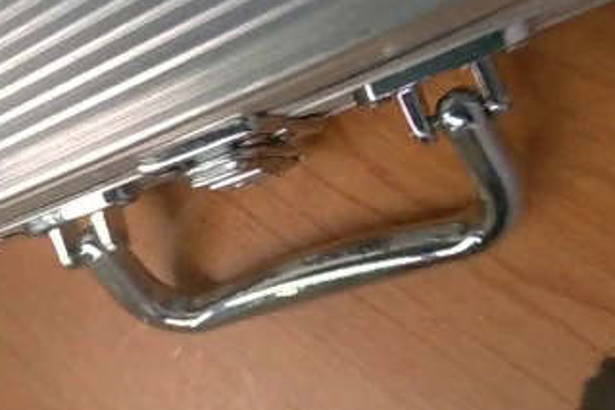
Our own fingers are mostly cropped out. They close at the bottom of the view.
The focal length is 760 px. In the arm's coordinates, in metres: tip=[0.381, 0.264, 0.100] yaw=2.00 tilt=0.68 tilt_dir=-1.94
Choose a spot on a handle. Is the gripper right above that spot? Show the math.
Handle: pixel (339, 266)
Where the gripper would land: (423, 285)
Error right in the image ≈ -0.017 m
Error up in the image ≈ 0.004 m
Image right, in the arm's axes = (cos(yaw), sin(yaw)) = (cos(2.00), sin(2.00)) = (-0.416, 0.909)
Image up, in the arm's axes = (-sin(yaw), cos(yaw)) = (-0.909, -0.416)
Move = error right * image right + error up * image up = -0.017 * (-0.416, 0.909) + 0.004 * (-0.909, -0.416) = (0.003, -0.017) m
New position = tip + move = (0.381, 0.264) + (0.003, -0.017) = (0.384, 0.247) m
Distance to move = sqrt(0.003^2 + (-0.017)^2) = 0.017 m
Lined up (within 0.02 m)? 0.017 < 0.02, so yes
